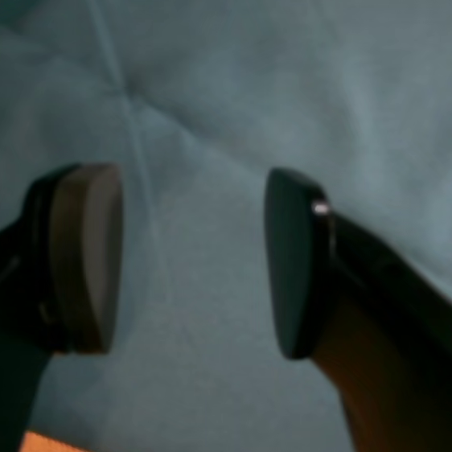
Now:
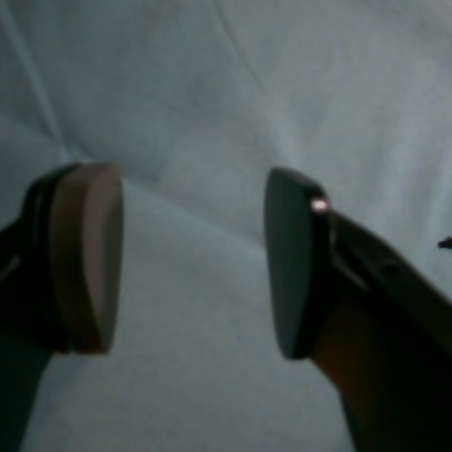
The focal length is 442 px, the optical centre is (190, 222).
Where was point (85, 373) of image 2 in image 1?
[140, 331]
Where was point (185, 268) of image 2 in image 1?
[245, 229]
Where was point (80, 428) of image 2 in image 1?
[133, 385]
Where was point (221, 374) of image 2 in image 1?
[277, 341]
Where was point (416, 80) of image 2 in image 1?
out of view
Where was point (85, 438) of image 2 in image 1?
[137, 396]
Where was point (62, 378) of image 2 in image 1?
hidden
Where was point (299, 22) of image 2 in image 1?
out of view
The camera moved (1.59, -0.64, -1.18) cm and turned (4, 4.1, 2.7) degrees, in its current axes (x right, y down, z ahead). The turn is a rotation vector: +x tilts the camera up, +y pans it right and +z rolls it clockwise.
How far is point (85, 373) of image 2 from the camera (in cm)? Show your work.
Same point in image 1: (140, 331)
Lens distortion: small
Without the rotation = (140, 331) rotated by (-4, -4.1, -2.7) degrees = (112, 369)
Parallax in x = 112 - 85 = 27 px
Pixels from centre = 112 - 190 = -78 px
Depth = (focal length * move right - pixels from centre * move ahead) / parallax = (442 * 1.59 - (-78) * (-1.18)) / 27 = (702.78 - 92.04) / 27 = 610.74 / 27 = 22.6 cm
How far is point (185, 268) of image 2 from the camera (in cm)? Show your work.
Same point in image 1: (245, 229)
Lens distortion: small
Without the rotation = (245, 229) rotated by (-4, -4.1, -2.7) degrees = (214, 258)
Parallax in x = 214 - 185 = 29 px
Pixels from centre = 214 - 190 = 24 px
Depth = (focal length * move right - pixels from centre * move ahead) / parallax = (442 * 1.59 - 24 * (-1.18)) / 29 = (702.78 - (-28.32)) / 29 = 731.1 / 29 = 25.2 cm
